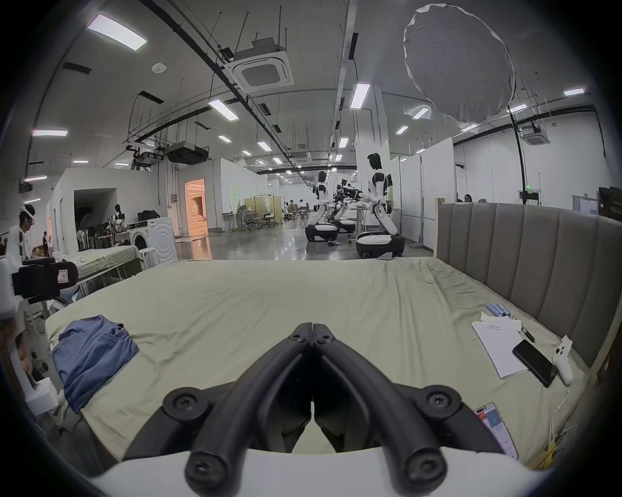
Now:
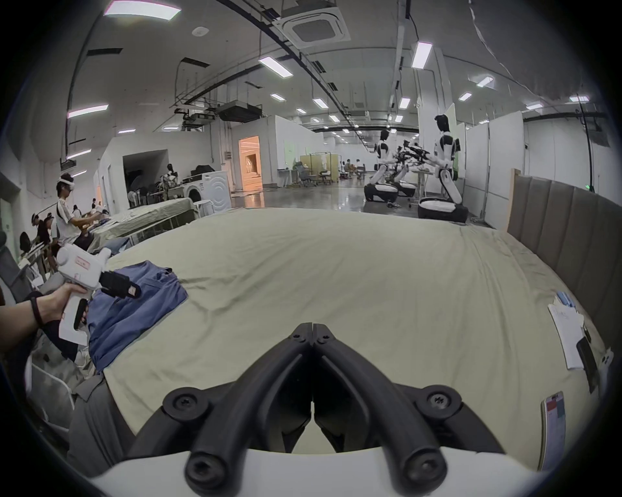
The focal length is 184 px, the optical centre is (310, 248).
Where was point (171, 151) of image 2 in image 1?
[120, 190]
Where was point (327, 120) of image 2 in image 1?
[270, 162]
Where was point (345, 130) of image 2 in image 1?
[288, 171]
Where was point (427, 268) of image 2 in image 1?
[341, 311]
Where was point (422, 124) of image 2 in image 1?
[360, 161]
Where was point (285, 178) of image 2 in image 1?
[229, 222]
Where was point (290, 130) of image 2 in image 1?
[235, 173]
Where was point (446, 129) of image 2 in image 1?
[378, 167]
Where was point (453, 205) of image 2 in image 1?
[389, 236]
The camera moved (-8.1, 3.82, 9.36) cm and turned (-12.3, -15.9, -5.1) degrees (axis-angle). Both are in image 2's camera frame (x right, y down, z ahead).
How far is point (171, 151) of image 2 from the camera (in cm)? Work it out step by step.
In image 1: (120, 190)
Lens distortion: too large to triangulate
Depth by eye ≈ 501.0 cm
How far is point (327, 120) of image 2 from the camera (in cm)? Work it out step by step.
In image 1: (270, 162)
Lens distortion: too large to triangulate
Depth by eye ≈ 708.8 cm
